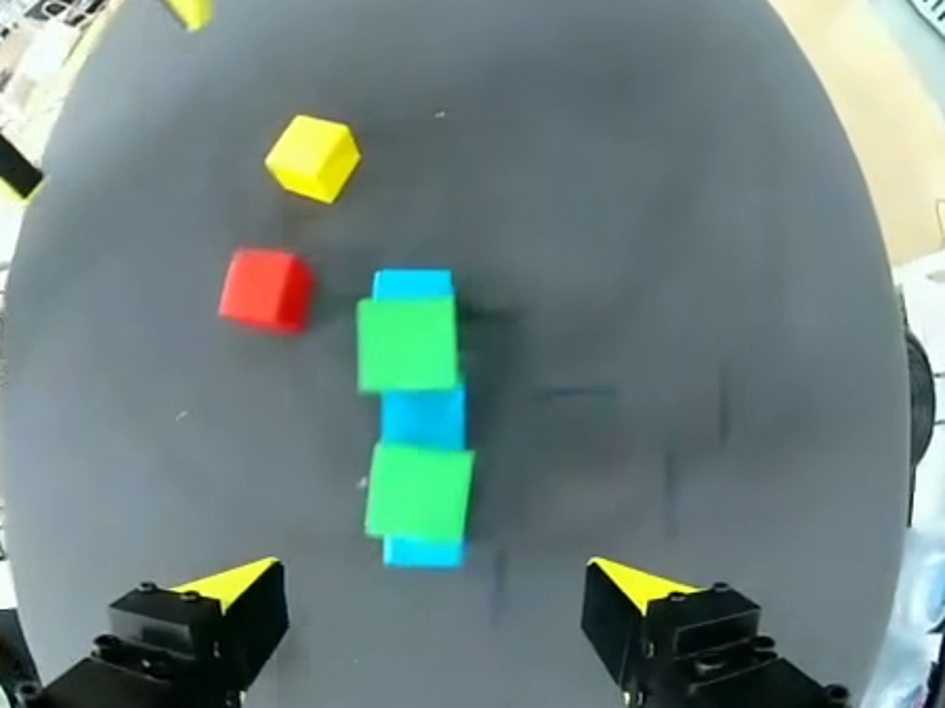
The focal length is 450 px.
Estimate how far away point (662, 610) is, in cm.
6.9
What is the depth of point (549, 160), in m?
0.20
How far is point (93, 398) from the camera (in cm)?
20.4
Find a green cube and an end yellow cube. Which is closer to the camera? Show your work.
Green cube: pixel (416, 486), depth ≈ 13.6 cm
End yellow cube: pixel (313, 160), depth ≈ 17.1 cm
Depths: 13.6 < 17.1
Closer: green cube
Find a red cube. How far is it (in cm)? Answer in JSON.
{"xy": [265, 293], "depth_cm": 17.0}
